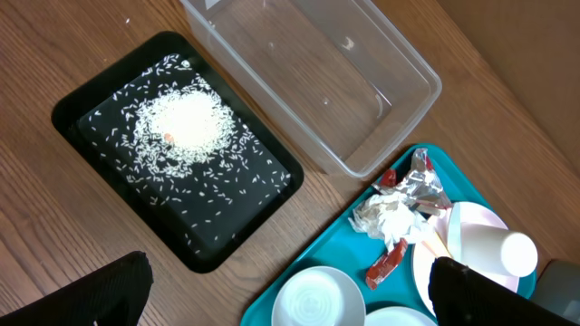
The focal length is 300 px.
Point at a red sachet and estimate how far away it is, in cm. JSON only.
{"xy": [390, 261], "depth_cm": 41.7}
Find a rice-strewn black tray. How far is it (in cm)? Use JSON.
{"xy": [204, 208], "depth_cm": 39.3}
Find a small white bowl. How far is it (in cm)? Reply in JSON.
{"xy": [319, 299], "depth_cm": 40.4}
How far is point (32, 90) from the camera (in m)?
0.372
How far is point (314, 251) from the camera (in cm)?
41.1
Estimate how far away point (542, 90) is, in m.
0.488
